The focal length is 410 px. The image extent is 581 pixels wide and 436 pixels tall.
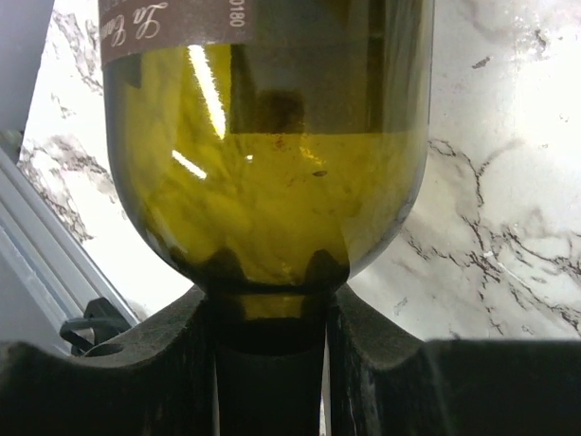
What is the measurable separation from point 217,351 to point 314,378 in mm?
27

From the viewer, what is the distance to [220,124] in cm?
8.1

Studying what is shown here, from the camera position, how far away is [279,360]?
0.104 m

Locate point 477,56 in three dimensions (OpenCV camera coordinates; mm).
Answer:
(70, -61, 153)

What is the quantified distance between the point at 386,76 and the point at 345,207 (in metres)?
0.029

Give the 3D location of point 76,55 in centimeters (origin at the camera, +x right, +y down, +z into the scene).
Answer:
(-15.0, -11.3, 28.6)

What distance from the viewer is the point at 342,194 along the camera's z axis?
86 millimetres

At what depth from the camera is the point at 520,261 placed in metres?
0.155

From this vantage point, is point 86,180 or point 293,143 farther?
point 86,180

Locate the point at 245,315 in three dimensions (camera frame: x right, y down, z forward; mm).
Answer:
(-11, 24, 101)

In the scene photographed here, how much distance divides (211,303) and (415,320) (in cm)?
10.9

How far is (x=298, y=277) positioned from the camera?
0.092 metres

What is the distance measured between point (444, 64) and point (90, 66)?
234 millimetres

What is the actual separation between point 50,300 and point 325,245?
1.129 feet

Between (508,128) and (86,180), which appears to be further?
(86,180)

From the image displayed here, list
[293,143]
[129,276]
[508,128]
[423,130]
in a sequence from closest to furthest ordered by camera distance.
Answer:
[293,143]
[423,130]
[508,128]
[129,276]

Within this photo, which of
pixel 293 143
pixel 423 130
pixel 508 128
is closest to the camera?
pixel 293 143

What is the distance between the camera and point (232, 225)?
0.282 feet

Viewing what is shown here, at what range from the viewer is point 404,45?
0.089 m

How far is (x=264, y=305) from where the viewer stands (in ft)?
0.322

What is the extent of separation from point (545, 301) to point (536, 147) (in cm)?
5.8

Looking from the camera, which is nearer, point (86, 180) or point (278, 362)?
point (278, 362)

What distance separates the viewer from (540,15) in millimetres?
141
